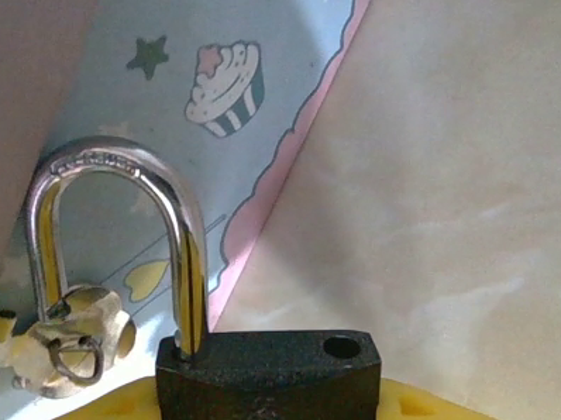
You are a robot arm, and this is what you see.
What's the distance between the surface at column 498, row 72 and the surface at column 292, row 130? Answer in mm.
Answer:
39 mm
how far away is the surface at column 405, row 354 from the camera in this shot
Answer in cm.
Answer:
10.4 cm
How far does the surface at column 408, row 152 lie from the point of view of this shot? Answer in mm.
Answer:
105 mm
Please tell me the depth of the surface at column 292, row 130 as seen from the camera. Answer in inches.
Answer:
4.4 in
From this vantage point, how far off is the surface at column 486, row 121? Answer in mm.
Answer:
97 mm
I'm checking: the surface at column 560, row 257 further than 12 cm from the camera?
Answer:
no
